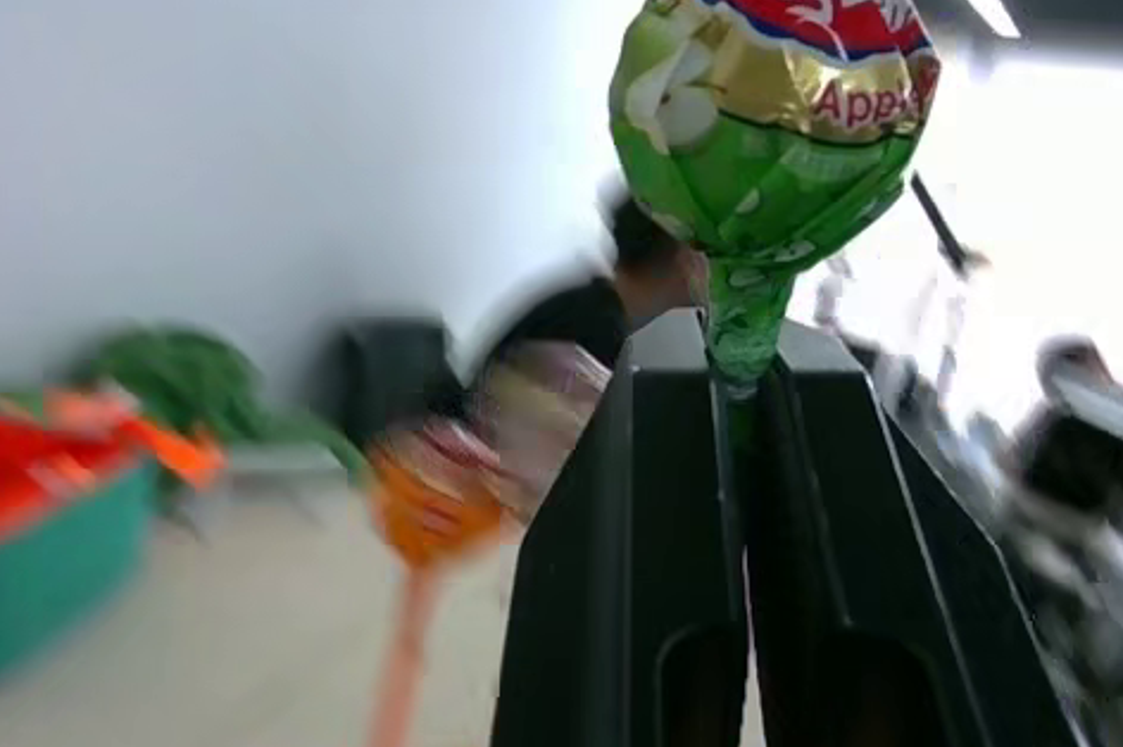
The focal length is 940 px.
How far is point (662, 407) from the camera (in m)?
0.072
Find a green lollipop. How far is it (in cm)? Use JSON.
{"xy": [774, 98], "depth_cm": 7.0}
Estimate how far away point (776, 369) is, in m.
0.080
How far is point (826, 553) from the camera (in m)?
0.061
